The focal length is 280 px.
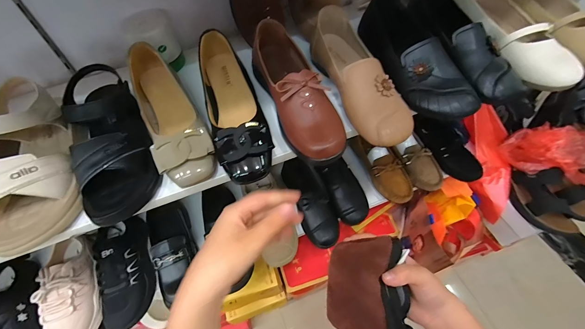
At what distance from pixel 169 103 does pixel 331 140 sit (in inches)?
9.90

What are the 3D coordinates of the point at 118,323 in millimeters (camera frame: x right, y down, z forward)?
(-334, 304, 531)

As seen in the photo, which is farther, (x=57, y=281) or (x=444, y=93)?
(x=57, y=281)

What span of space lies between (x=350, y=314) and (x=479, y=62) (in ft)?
1.247

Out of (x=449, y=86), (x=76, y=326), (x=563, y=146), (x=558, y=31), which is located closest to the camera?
(x=449, y=86)

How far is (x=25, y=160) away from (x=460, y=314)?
0.532 meters

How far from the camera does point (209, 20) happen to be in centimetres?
50.0

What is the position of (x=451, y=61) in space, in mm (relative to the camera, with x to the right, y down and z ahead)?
(228, -149, 409)

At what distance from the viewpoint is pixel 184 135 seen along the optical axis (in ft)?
1.116

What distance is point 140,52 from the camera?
0.388 meters

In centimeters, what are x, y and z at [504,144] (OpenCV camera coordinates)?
(57.7, -5.6, 78.8)

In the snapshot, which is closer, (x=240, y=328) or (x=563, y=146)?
(x=563, y=146)

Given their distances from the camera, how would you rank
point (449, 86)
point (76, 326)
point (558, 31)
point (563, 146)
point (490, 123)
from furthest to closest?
point (490, 123), point (563, 146), point (76, 326), point (558, 31), point (449, 86)

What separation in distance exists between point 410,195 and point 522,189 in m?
0.332

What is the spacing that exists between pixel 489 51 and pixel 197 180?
1.459 ft

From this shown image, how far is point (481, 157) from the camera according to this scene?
2.543 ft

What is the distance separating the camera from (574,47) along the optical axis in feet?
1.438

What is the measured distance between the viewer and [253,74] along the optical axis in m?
0.472

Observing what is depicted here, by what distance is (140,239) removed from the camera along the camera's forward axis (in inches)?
23.39

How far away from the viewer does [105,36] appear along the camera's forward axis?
45.2 centimetres

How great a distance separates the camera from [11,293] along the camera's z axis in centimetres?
54.2

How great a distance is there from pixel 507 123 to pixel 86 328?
1116 millimetres

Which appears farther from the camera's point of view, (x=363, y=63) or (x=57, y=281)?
(x=57, y=281)
